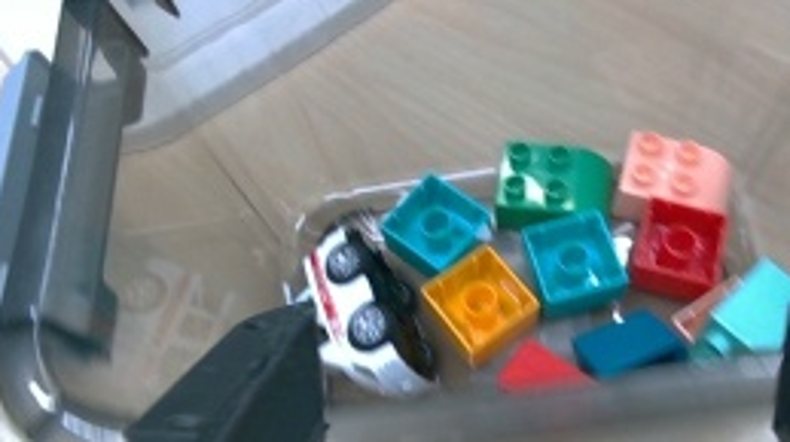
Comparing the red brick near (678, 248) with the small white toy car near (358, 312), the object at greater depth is the red brick.
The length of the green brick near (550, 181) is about 4.6 centimetres.
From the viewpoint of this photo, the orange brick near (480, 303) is 25.6 centimetres away.
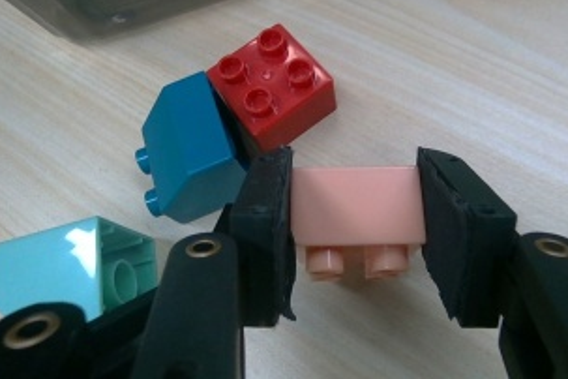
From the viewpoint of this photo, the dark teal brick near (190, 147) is 11.2 centimetres away.
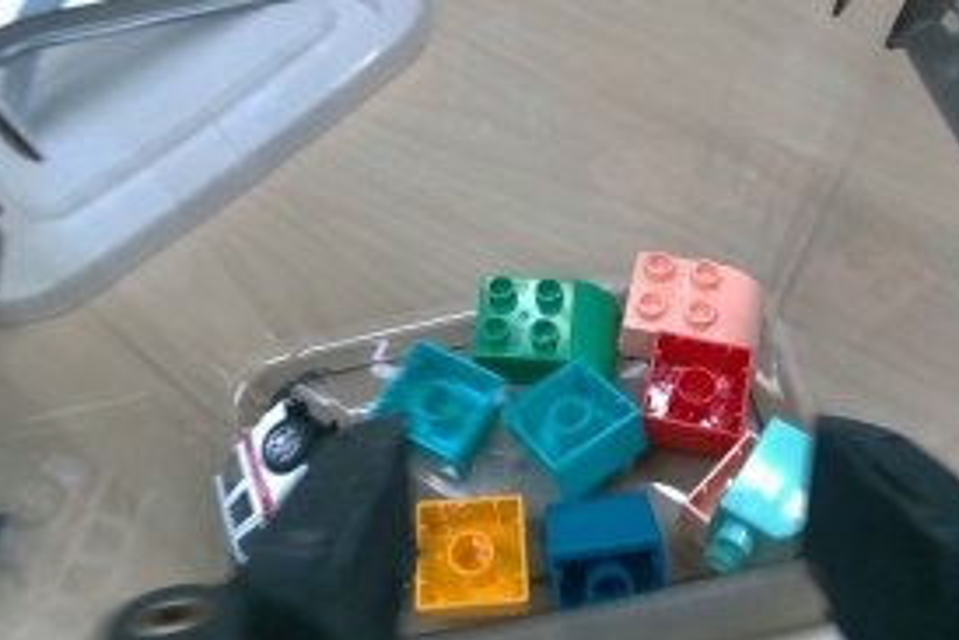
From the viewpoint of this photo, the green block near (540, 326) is 25.1 centimetres away.
